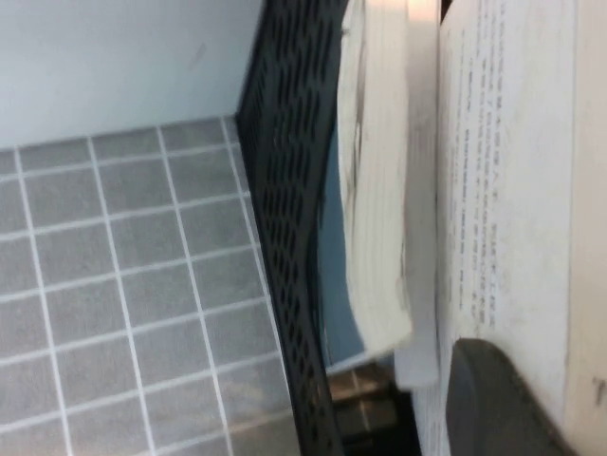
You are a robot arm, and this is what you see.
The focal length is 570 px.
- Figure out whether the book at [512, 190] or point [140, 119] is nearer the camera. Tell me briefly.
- That would be the book at [512, 190].
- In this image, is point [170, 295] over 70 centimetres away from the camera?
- nope
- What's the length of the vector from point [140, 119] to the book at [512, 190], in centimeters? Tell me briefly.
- Somewhere around 38.8 centimetres.
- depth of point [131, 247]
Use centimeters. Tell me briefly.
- Estimated at 44.0 centimetres.
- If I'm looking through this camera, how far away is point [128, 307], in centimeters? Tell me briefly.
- The depth is 42.7 centimetres.
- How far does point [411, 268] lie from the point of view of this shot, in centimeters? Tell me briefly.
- It's about 13.5 centimetres away.
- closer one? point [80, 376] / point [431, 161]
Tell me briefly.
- Point [431, 161] is in front.
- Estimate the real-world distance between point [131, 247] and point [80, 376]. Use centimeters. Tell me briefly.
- Just about 10.0 centimetres.
